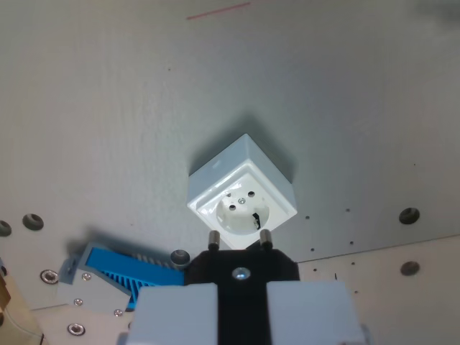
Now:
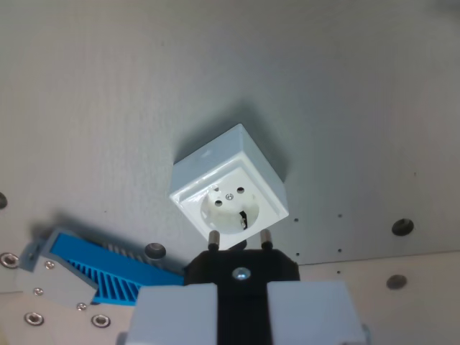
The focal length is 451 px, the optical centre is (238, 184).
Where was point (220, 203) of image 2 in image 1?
[234, 207]
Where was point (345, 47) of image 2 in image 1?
[334, 56]
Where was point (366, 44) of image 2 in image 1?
[353, 51]
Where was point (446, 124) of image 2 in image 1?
[438, 116]
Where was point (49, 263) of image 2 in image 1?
[86, 275]
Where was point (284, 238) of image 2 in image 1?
[298, 235]
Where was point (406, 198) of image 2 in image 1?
[408, 188]
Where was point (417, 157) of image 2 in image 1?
[414, 149]
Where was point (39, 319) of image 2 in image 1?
[81, 329]
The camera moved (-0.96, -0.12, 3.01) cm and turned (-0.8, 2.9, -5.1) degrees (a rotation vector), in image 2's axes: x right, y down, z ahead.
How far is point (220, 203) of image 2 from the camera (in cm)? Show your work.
Same point in image 1: (234, 207)
Lens distortion: small
With the camera's turn undone = (234, 207) rotated by (0.8, -2.9, 5.1) degrees = (209, 199)
Disparity in x = 209 - 220 = -11 px
Pixels from centre = 209 - 238 = -29 px
Depth = (focal length × move right - pixels from centre × move ahead) / disparity = (451 × (-0.96) - (-29) × 3.01) / (-11) = (-432.96 - (-87.29)) / (-11) = -345.67 / (-11) = 31.4 cm
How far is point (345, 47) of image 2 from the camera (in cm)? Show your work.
Same point in image 1: (334, 56)
Lens distortion: small
With the camera's turn undone = (334, 56) rotated by (0.8, -2.9, 5.1) degrees = (322, 58)
Disparity in x = 322 - 345 = -23 px
Pixels from centre = 322 - 238 = 84 px
Depth = (focal length × move right - pixels from centre × move ahead) / disparity = (451 × (-0.96) - 84 × 3.01) / (-23) = (-432.96 - 252.84) / (-23) = -685.8 / (-23) = 29.8 cm
